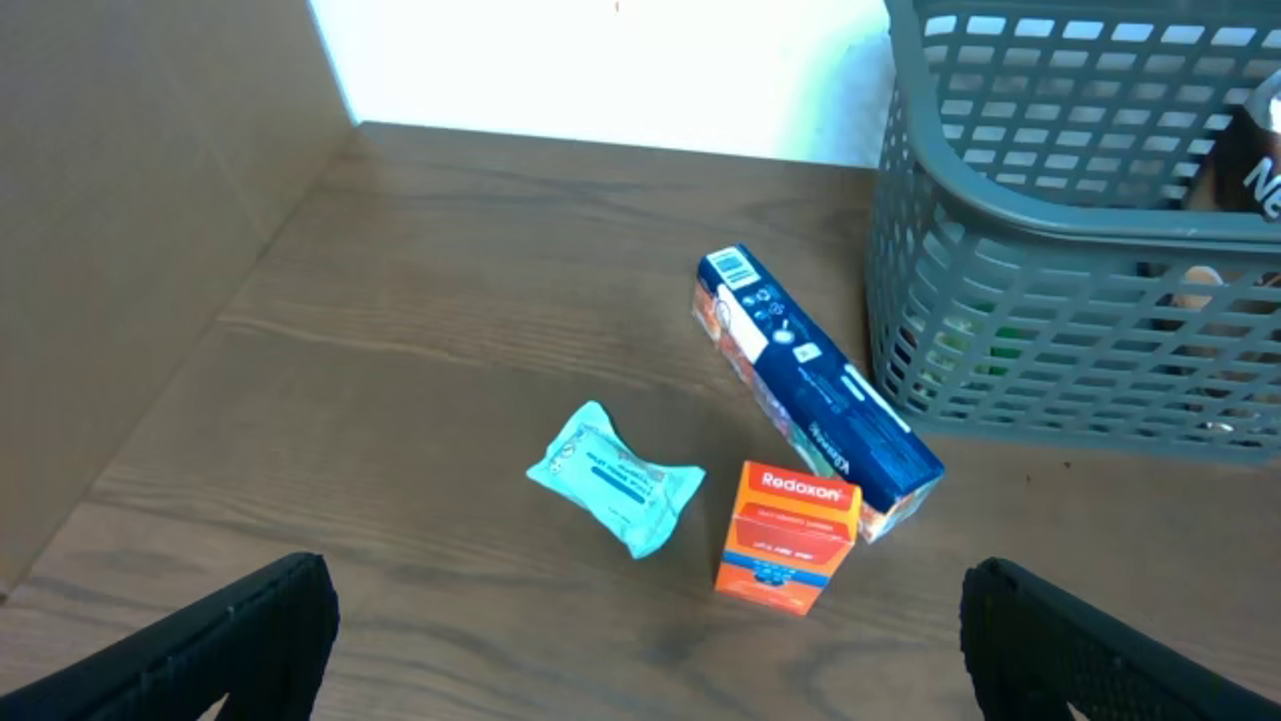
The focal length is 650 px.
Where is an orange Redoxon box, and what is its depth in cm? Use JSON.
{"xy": [793, 527], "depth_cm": 36.5}
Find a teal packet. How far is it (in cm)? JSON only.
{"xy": [633, 491], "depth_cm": 48.7}
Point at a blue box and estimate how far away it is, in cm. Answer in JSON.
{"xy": [855, 443], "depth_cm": 47.0}
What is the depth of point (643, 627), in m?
0.467
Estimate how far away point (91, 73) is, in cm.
49.3
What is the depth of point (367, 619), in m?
0.474
